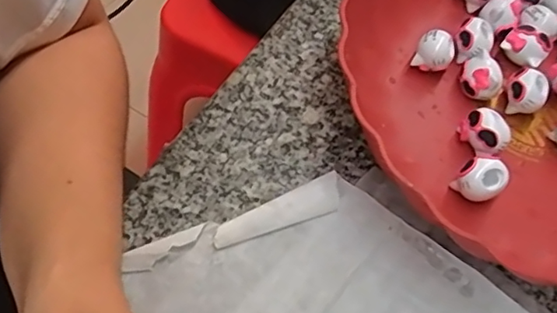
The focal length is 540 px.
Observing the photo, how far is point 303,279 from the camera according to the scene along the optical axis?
0.848ft

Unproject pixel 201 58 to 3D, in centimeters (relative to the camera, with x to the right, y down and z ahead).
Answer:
(-9.6, -12.3, 67.8)

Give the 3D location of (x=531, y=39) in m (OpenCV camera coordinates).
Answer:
(0.150, -0.069, 0.322)

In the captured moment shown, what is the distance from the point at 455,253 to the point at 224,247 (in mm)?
114

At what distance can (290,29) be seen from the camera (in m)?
0.335

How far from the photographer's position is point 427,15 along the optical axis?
1.143 feet

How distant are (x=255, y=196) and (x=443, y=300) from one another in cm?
10.4

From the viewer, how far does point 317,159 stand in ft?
0.959

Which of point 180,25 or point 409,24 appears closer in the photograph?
point 409,24

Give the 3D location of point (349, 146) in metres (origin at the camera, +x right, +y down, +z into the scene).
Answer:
(0.039, -0.005, 0.299)

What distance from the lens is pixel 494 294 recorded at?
0.261 metres

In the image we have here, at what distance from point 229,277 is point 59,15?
0.159 m

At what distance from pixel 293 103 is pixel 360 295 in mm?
113

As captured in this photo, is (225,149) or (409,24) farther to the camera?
(409,24)

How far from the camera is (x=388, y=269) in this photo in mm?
265

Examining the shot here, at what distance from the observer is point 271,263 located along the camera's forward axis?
0.260m

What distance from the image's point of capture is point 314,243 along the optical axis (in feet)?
0.878

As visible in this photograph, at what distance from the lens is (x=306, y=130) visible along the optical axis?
0.986 ft

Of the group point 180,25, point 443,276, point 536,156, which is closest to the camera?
point 443,276

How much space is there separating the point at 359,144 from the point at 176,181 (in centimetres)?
10.2

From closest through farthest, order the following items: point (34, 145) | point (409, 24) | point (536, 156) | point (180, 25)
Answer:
1. point (34, 145)
2. point (536, 156)
3. point (409, 24)
4. point (180, 25)

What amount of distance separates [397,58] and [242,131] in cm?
10.8

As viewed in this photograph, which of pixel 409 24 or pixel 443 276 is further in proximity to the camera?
pixel 409 24
